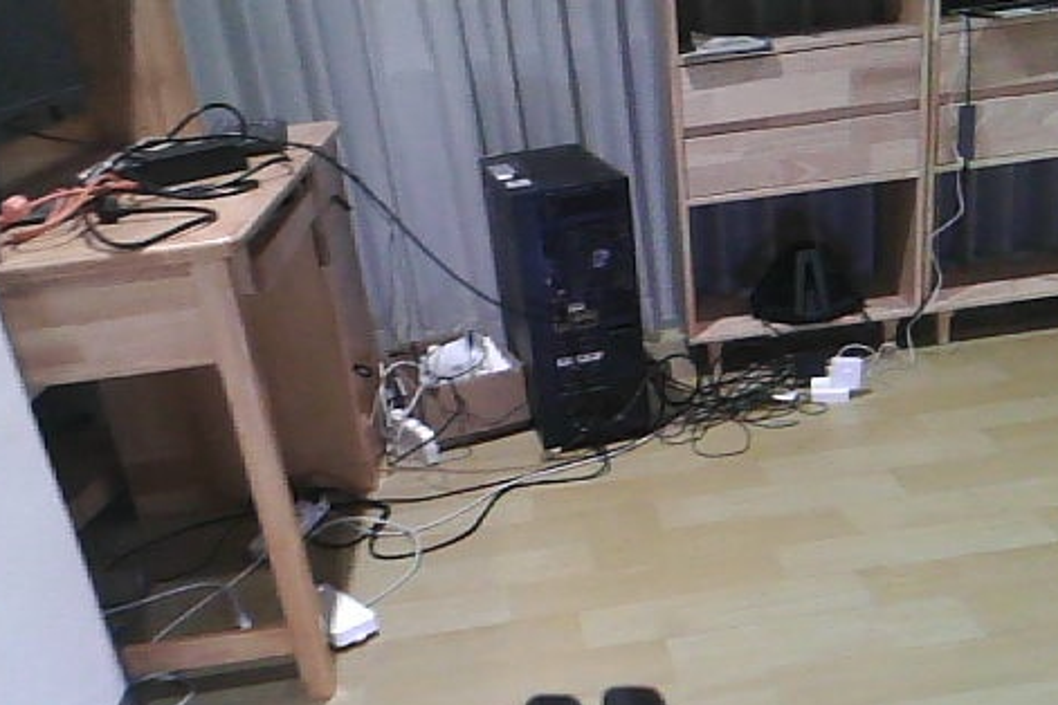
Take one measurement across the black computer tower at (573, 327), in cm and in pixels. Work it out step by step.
Real size ≈ 70.2 cm
Edges: (551, 147), (589, 445)
Size in pixels = √((589 − 551)² + (445 − 147)²) = 300 px
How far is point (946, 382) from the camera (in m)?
2.652
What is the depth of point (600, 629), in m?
1.846
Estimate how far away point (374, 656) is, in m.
1.847
